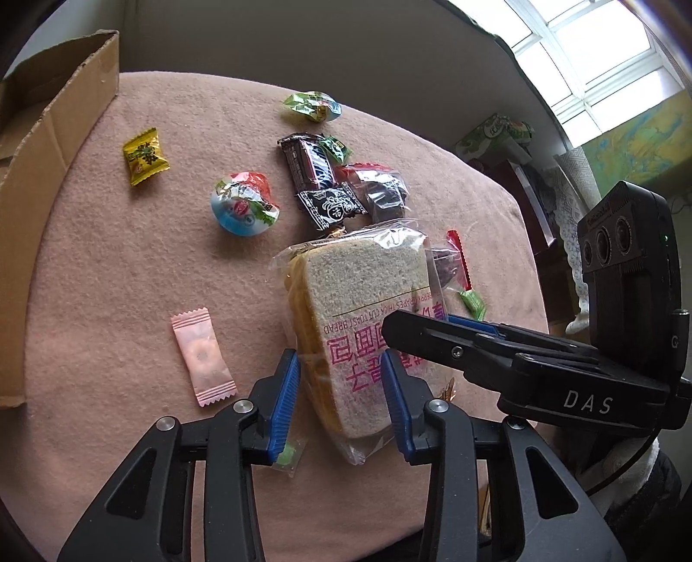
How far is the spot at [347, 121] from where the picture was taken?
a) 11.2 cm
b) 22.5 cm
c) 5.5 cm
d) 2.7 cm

b

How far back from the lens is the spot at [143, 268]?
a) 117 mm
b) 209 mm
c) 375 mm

a

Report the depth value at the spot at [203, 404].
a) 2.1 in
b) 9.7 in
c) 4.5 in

c

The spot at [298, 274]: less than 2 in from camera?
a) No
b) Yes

a

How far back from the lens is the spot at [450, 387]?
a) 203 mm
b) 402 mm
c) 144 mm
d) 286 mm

c

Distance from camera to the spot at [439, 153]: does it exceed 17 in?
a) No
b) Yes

a

